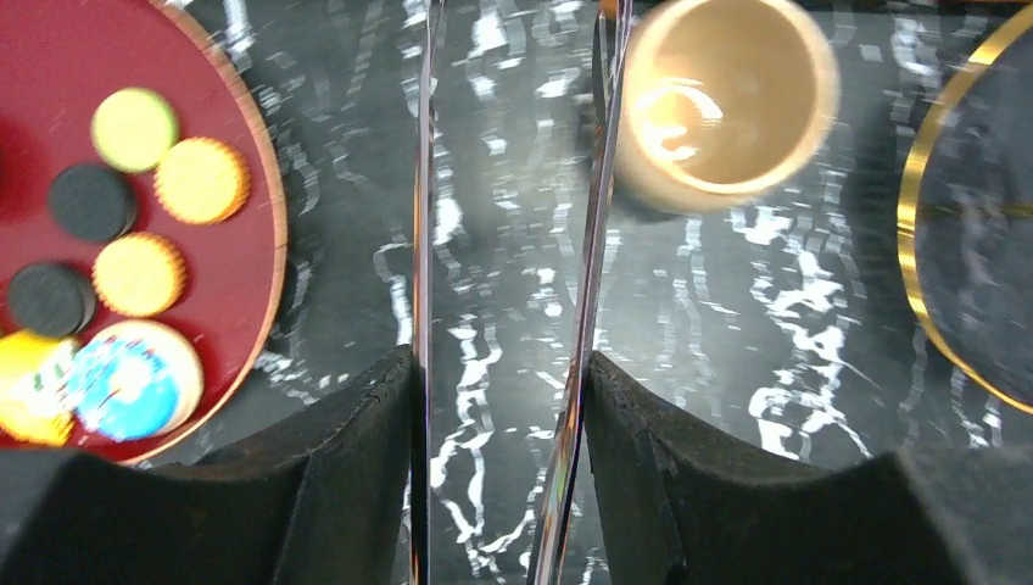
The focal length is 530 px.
Prompt: Give the horizontal direction the orange biscuit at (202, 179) has to move in to be centred in the image.
Response: Right

Prompt: Is a gripper opening of 0.023 m too small to fit around the orange biscuit? Write 1 for yes and 0 for no.
Response: 1

Prompt: Which lateral direction should the red tray at (84, 49) be displaced in so that it is horizontally centred in the frame, the camera remaining stationary?
Response: Right

Prompt: Does the orange biscuit need to move down or up in the image so that it reaches the red tray at (84, 49)?
Response: Up

